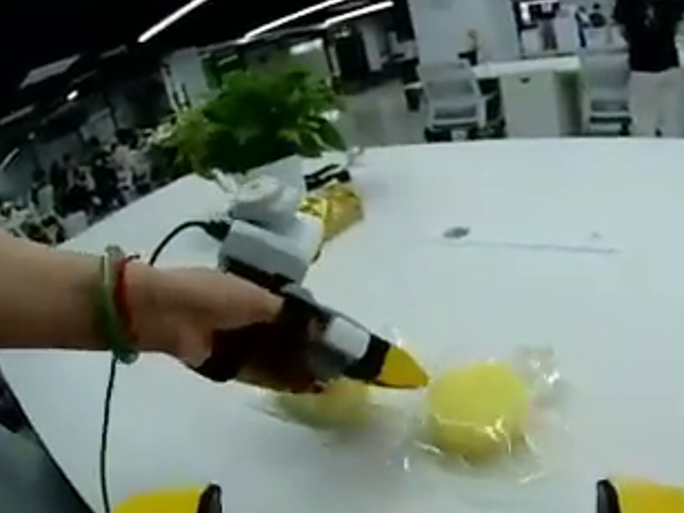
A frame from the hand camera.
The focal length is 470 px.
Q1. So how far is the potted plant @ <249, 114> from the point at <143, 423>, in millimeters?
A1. approx 636 millimeters

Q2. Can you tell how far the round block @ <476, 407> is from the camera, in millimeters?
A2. It's about 322 millimeters away.

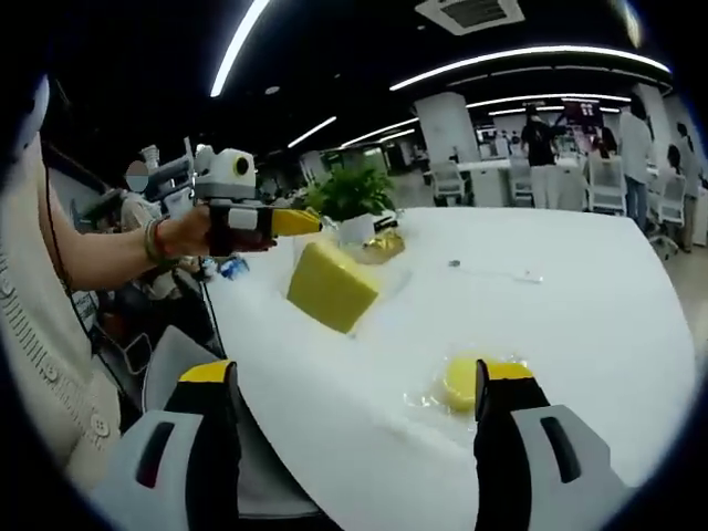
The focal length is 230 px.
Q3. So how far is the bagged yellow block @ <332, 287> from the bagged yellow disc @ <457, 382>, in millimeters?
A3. approx 208 millimeters

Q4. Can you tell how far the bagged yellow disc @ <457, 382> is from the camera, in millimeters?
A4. It's about 258 millimeters away.

